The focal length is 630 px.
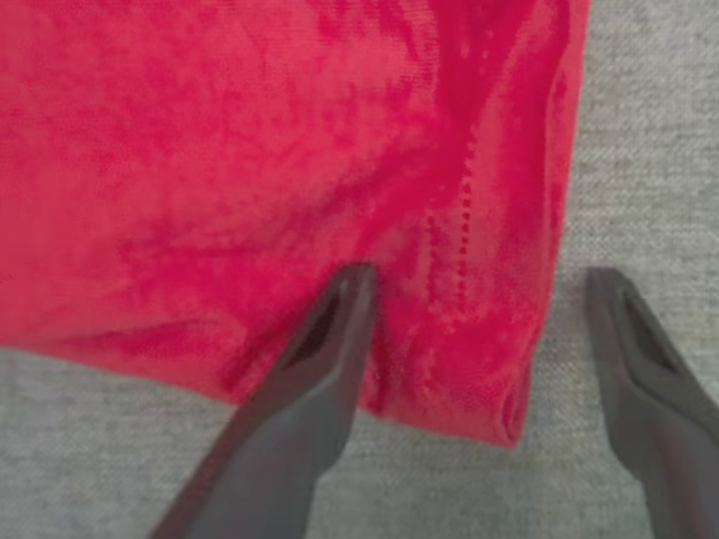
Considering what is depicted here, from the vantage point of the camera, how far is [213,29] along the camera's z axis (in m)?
0.10

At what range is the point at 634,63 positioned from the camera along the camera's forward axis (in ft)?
0.28

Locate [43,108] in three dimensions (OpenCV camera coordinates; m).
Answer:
(-0.048, -0.025, 0.102)

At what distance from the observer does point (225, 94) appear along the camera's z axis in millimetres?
96

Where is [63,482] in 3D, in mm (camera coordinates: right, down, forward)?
(-50, 36, 116)

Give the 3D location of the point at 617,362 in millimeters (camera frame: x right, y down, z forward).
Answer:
(35, 13, 82)

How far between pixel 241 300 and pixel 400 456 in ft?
0.12

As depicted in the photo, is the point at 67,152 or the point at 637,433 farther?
the point at 67,152

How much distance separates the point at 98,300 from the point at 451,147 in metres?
0.06

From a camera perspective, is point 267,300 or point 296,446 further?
point 267,300

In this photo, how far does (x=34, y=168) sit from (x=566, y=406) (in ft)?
0.30

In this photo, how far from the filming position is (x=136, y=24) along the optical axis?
0.321 feet

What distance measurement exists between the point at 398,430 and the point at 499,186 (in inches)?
1.71

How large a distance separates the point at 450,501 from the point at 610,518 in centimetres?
2.6

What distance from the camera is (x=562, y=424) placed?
0.10 m

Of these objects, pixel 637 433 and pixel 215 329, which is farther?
pixel 215 329

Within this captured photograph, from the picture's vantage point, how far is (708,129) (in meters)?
0.09

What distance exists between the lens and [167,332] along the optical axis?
0.10m

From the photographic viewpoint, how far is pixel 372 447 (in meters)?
0.10

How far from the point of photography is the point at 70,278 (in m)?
0.10
